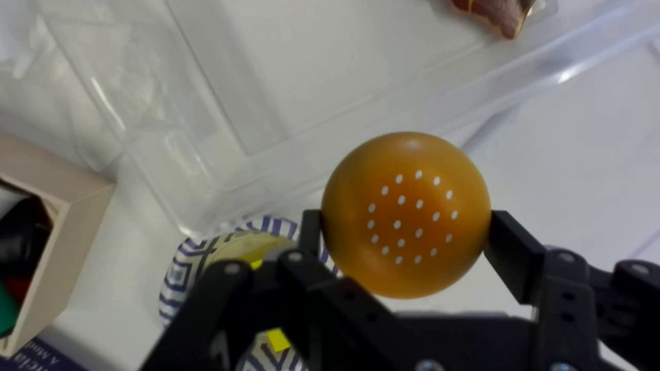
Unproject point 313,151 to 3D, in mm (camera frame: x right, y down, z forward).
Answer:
(-17, -30, 311)

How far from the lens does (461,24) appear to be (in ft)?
0.97

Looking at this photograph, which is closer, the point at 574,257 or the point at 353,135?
the point at 574,257

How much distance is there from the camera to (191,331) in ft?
0.28

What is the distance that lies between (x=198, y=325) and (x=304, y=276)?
0.03 m

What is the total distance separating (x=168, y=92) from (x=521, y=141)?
289 mm

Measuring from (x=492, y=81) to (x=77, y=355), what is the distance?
0.43m

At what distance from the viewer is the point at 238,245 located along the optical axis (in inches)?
12.66

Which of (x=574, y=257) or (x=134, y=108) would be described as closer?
(x=574, y=257)

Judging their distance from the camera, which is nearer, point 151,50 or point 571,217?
point 151,50

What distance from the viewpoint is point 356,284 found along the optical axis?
9.9 centimetres

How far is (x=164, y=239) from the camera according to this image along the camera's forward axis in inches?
12.66

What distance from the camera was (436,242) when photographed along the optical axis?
142 millimetres

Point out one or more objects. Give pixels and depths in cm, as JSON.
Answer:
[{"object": "plate", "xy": [175, 281], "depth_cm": 29.3}, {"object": "toy bun", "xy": [405, 216], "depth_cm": 14.1}]

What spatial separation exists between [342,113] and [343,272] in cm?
17.9

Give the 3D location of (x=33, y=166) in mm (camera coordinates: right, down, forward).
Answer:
(-215, -15, 271)

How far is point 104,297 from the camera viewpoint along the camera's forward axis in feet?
1.09

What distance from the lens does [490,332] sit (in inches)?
3.57
